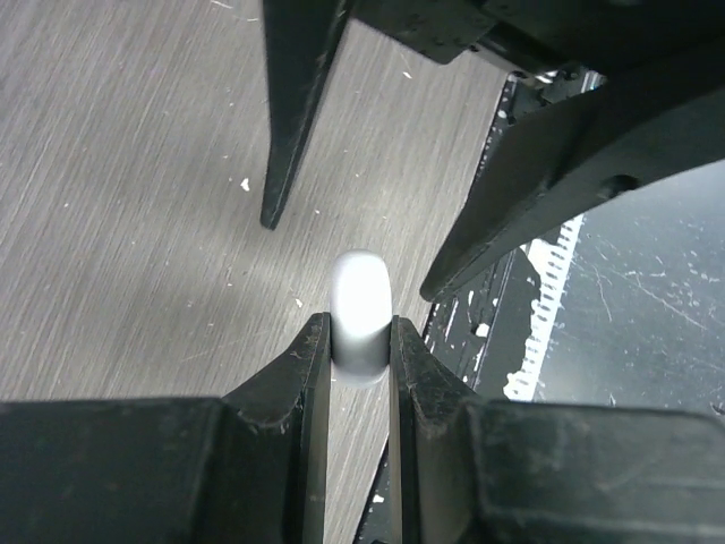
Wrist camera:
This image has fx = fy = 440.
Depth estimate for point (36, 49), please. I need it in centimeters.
Point (36, 49) has a depth from the camera of 32 cm.
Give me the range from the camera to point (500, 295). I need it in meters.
Relative to the camera, point (500, 295) sits at a depth of 0.43 m.
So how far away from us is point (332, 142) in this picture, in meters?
From the lens, point (332, 142) is about 0.39 m away.
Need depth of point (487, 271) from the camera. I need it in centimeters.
Point (487, 271) appears at a camera distance of 43 cm.
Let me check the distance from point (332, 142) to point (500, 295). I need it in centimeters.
The real-world distance between point (332, 142) and point (500, 295) is approximately 21 cm.
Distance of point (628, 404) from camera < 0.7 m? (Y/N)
Y.
